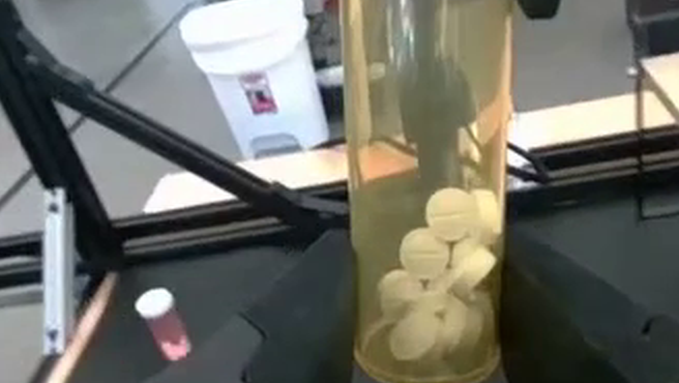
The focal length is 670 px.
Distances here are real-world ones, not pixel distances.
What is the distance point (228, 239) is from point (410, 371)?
1.918ft

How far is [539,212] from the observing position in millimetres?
607

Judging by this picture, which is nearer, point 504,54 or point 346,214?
point 504,54

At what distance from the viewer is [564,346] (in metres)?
0.075

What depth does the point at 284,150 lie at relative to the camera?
2.637m

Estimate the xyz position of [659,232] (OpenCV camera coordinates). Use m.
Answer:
(0.264, 0.034, 0.546)

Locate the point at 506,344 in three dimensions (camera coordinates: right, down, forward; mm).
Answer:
(24, 21, 95)

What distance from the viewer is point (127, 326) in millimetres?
619

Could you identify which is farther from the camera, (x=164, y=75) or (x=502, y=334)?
(x=164, y=75)

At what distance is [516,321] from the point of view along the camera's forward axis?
0.297 ft

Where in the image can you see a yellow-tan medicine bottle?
(425, 212)

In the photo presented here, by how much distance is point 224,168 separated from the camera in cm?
63.2

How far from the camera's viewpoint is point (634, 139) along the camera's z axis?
62.6 centimetres

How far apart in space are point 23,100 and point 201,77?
2.966 m

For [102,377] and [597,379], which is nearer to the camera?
[597,379]

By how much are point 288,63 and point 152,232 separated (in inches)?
70.46

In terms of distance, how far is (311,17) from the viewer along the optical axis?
2.795 m

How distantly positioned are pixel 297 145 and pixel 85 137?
1098 mm
